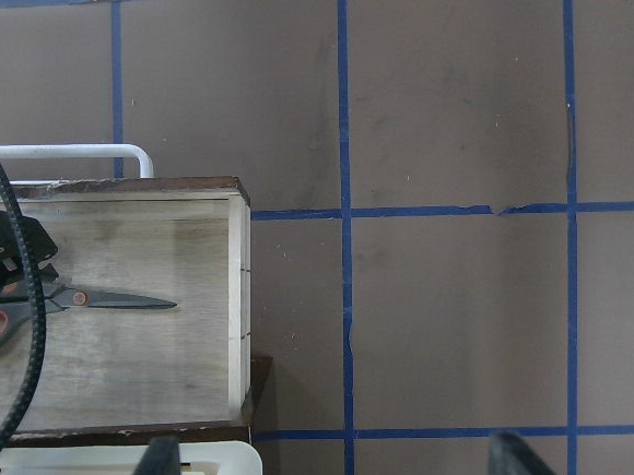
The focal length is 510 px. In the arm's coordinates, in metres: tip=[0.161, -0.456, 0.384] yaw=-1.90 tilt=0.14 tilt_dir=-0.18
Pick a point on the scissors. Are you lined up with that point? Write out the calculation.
Scissors: pixel (10, 308)
Going straight down, the gripper lands at: (316, 330)
Offset right in the image ≈ -0.255 m
Offset up in the image ≈ 0.036 m
Image right, in the arm's axes = (cos(yaw), sin(yaw)) = (cos(-1.90), sin(-1.90)) = (-0.323, -0.946)
Image up, in the arm's axes = (-sin(yaw), cos(yaw)) = (0.946, -0.323)
Move = offset right · image right + offset up · image up = -0.255 · (-0.323, -0.946) + 0.036 · (0.946, -0.323) = (0.116, 0.230) m
New position = tip + move = (0.161, -0.456) + (0.116, 0.230) = (0.277, -0.226) m
Distance to move = √(0.116² + 0.230²) = 0.258 m
Lined up (within 0.02 m)? 0.258 ≥ 0.02, so no
